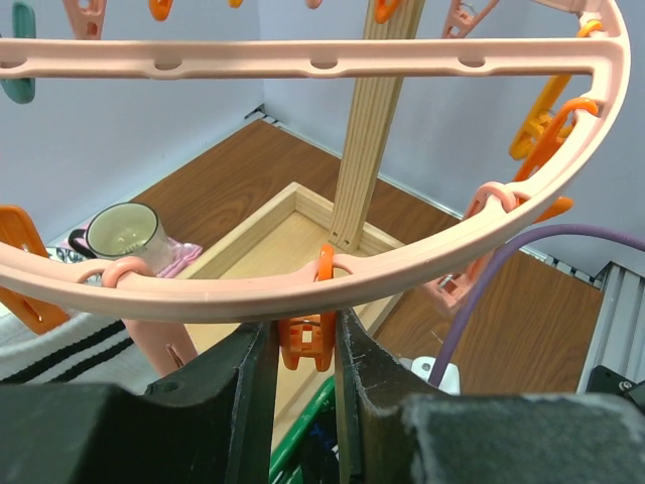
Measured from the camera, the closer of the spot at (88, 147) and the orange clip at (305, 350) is the orange clip at (305, 350).
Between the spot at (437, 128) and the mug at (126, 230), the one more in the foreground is the mug at (126, 230).
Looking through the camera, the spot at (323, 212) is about 61 cm away.
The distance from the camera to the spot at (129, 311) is 10 cm.
